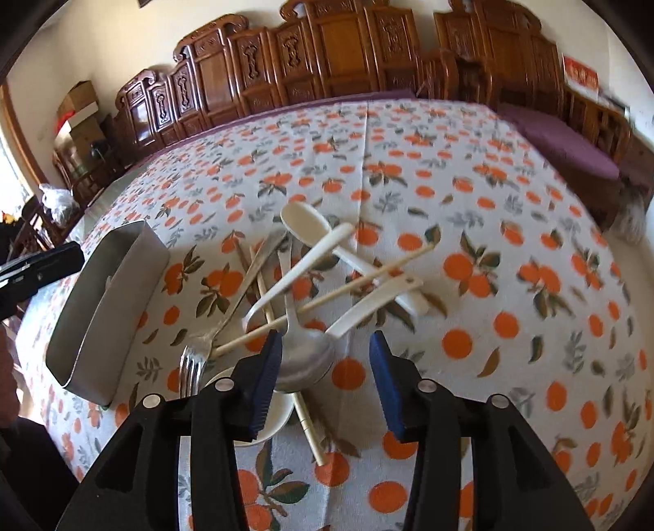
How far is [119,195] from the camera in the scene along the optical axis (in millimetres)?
541

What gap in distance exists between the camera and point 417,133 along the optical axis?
331 millimetres

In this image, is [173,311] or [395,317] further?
[173,311]

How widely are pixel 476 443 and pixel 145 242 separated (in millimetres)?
301

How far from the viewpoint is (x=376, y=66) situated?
2.714ft

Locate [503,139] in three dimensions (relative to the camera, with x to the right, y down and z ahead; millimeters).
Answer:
(298, -229, 296)

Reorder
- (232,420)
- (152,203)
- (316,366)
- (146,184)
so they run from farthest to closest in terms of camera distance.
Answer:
1. (146,184)
2. (152,203)
3. (316,366)
4. (232,420)

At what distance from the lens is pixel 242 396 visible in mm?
72

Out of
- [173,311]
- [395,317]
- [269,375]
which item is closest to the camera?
[269,375]

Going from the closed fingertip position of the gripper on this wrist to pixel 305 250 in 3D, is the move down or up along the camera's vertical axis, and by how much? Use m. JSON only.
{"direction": "up", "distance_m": 0.058}

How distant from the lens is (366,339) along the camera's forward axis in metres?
0.157

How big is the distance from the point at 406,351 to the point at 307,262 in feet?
0.288

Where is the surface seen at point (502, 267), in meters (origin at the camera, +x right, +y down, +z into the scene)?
(0.142, -0.007, 0.165)

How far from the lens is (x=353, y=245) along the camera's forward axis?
0.210m

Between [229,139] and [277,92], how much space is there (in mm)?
772

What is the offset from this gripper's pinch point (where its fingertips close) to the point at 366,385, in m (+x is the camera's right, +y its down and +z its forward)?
(0.023, 0.029, 0.010)

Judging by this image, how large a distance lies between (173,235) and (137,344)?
0.515ft

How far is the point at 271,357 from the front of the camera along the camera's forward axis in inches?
3.79

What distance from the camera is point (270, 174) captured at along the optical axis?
0.322m

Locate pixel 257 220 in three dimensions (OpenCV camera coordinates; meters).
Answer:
(-0.073, -0.059, 0.259)

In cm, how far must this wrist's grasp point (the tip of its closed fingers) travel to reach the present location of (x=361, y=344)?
3.5

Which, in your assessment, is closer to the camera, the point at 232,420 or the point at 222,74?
the point at 232,420

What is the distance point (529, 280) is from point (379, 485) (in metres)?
0.181

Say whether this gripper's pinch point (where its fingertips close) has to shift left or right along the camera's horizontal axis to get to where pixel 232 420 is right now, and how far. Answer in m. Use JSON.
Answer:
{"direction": "left", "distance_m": 0.029}

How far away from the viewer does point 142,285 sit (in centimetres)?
21.4

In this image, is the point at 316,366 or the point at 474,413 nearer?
the point at 474,413

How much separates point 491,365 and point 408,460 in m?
0.077
